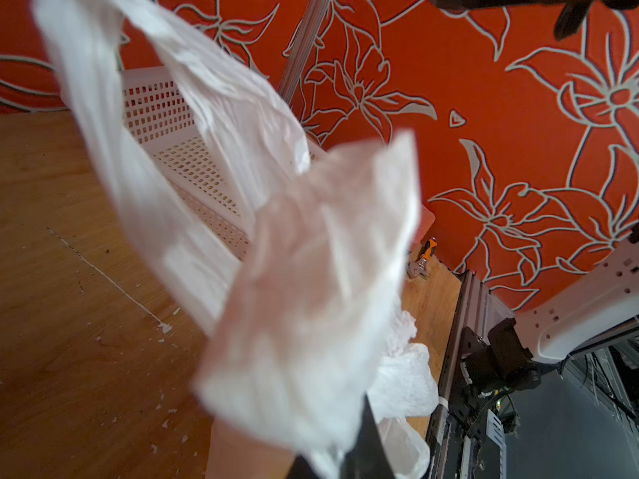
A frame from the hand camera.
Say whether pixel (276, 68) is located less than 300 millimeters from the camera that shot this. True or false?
false
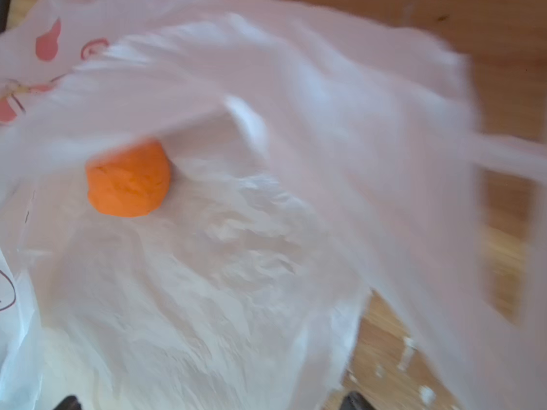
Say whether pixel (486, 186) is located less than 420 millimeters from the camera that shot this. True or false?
true
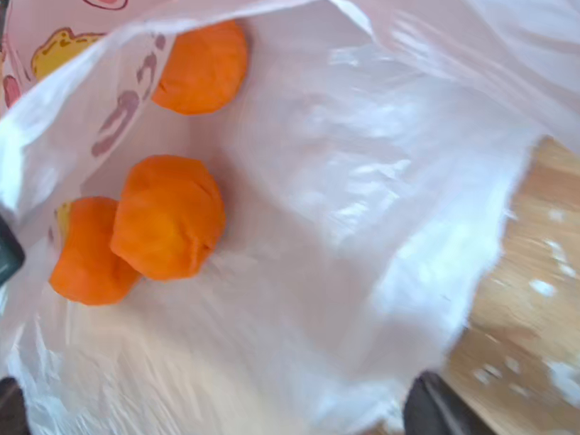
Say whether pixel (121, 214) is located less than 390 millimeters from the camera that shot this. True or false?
true
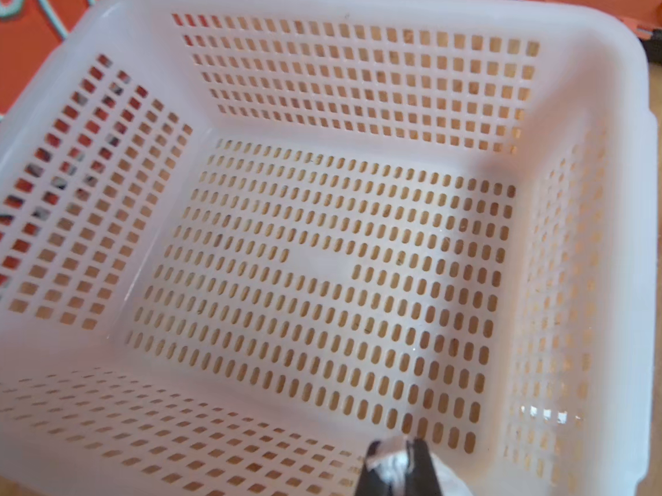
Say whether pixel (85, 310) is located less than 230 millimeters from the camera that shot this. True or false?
false
